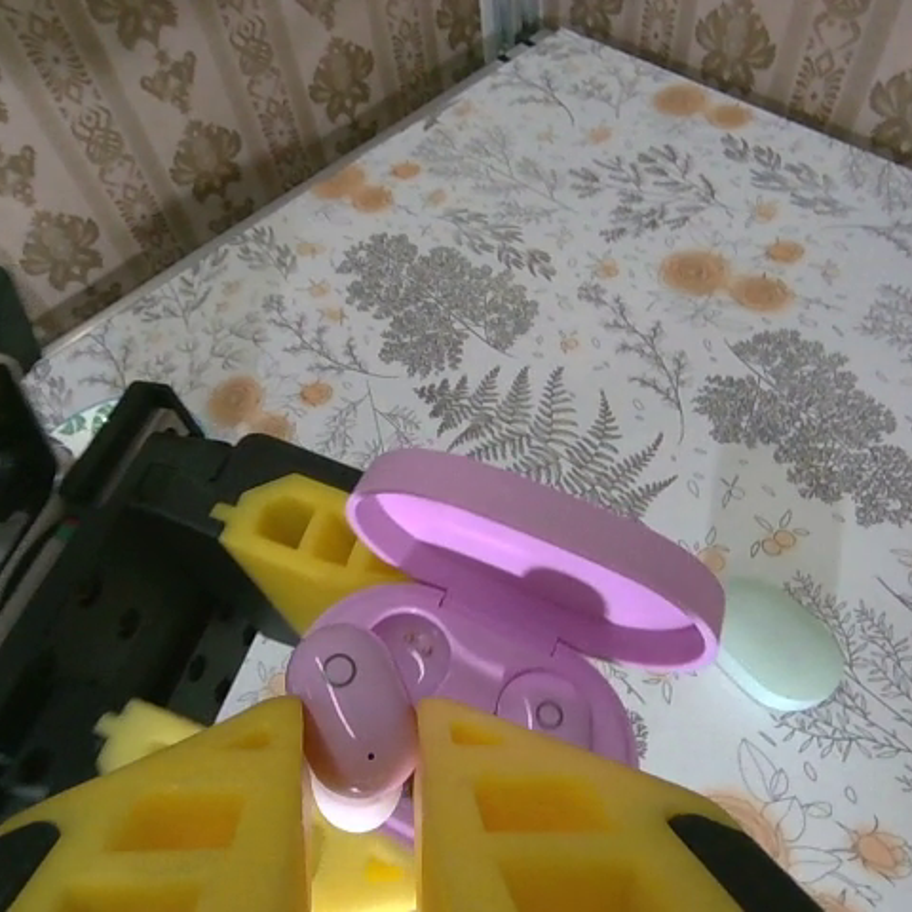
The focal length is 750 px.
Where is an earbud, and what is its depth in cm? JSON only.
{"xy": [360, 736], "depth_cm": 8.5}
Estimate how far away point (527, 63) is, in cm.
63.2
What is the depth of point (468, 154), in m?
0.582
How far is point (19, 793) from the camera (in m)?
0.123
